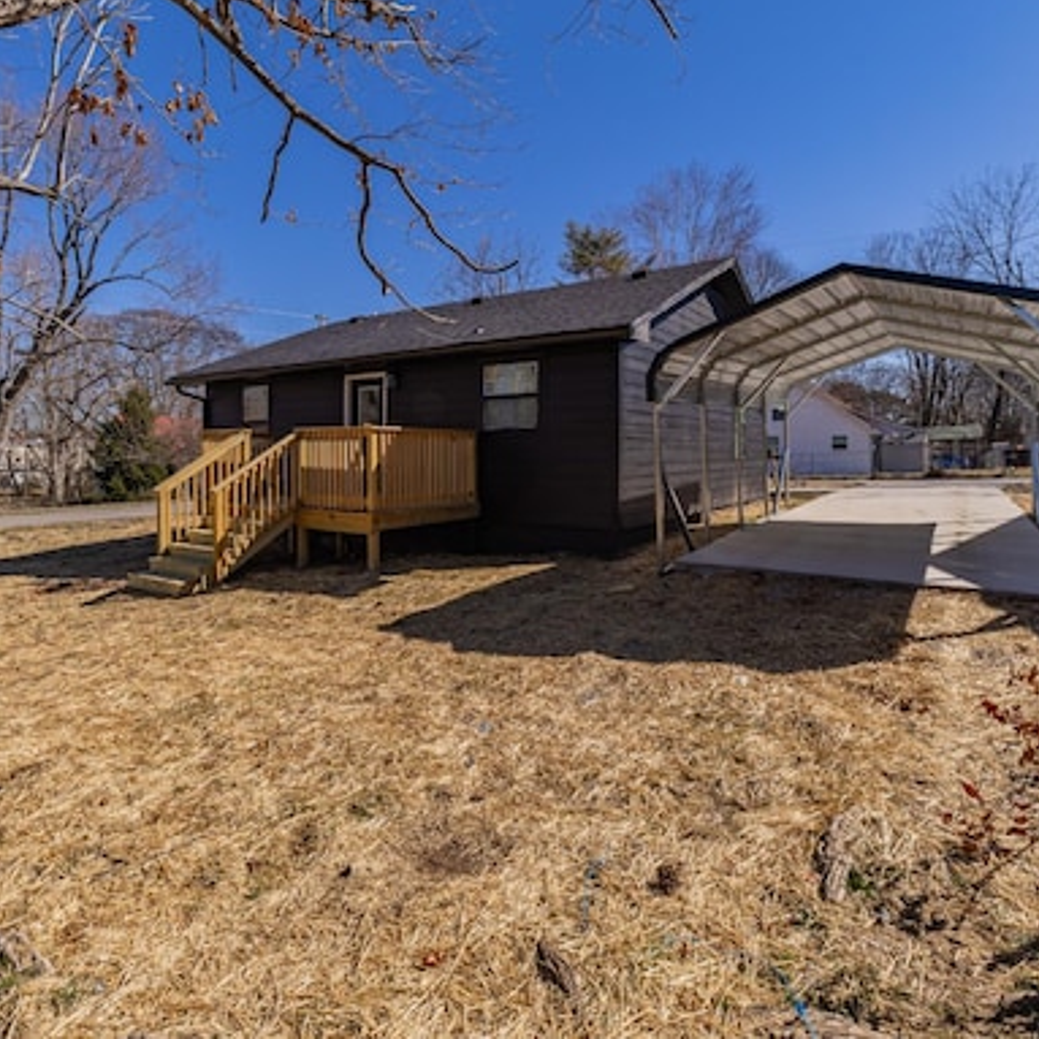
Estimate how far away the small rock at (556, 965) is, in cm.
193.7
